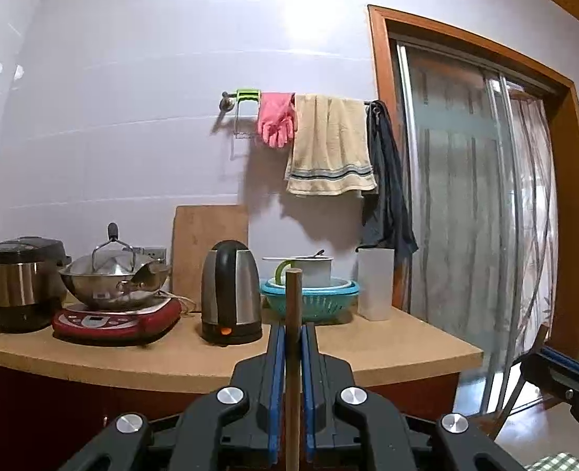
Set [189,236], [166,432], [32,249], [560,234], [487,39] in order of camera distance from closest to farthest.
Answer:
[166,432] → [32,249] → [189,236] → [487,39] → [560,234]

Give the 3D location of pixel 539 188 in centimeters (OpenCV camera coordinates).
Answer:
(157.2, -32.2, 157.9)

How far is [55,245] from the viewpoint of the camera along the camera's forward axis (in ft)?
2.560

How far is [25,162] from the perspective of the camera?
1.018 metres

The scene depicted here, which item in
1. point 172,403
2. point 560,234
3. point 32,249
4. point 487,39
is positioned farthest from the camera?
point 560,234

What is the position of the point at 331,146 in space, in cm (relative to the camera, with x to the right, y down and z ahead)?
(14.2, -30.3, 106.5)

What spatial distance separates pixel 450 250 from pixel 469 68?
106.3cm

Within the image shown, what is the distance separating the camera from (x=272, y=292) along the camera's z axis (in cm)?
85.6

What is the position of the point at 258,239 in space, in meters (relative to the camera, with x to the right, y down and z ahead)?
(-0.108, 0.015, 1.126)

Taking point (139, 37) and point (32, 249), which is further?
point (139, 37)

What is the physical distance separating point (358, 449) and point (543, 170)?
7.463ft

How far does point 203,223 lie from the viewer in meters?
1.074

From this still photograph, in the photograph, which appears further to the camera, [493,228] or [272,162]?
[493,228]

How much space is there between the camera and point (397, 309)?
103.5 cm

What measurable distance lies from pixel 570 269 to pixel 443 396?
1.672 meters

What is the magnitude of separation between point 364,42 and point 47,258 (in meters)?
1.417

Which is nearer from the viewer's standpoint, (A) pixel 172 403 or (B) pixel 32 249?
(A) pixel 172 403

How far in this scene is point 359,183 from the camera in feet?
3.424

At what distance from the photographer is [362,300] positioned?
3.142ft

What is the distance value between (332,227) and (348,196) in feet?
0.429

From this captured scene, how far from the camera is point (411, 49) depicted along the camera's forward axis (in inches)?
53.50

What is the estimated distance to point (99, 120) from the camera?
41.89 inches

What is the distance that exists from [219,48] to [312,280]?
0.968 meters
